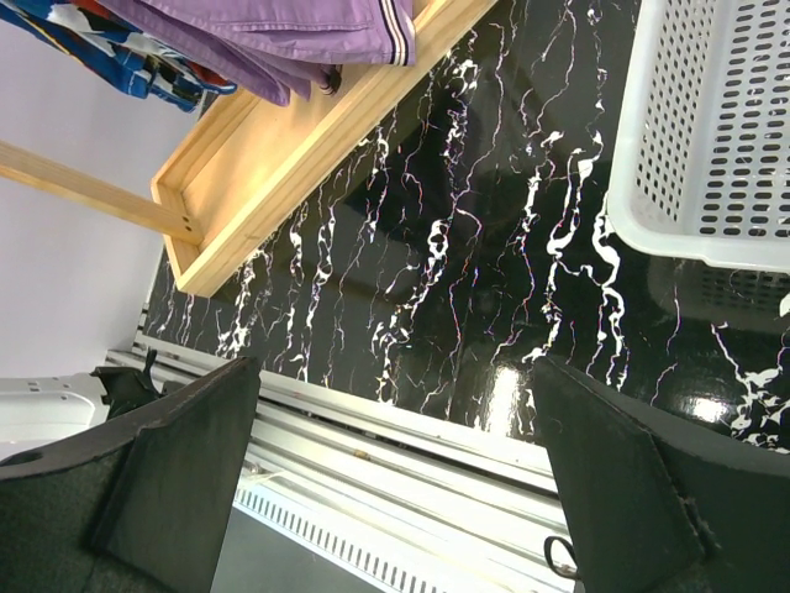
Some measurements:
- Which half, top or bottom, does the white basket @ x=700, y=179 occupy after the frame is given a three-quarter turn clockwise?
[A] bottom [B] top
- [B] top
- To keep the part of the white basket @ x=700, y=179 in view, which half of the photo should you cover, the right or left?
[A] left [B] right
- [A] left
- Which half of the photo could be discarded by mistake without losing the part of the purple cloth @ x=273, y=46, left or right?
[A] left [B] right
- [B] right
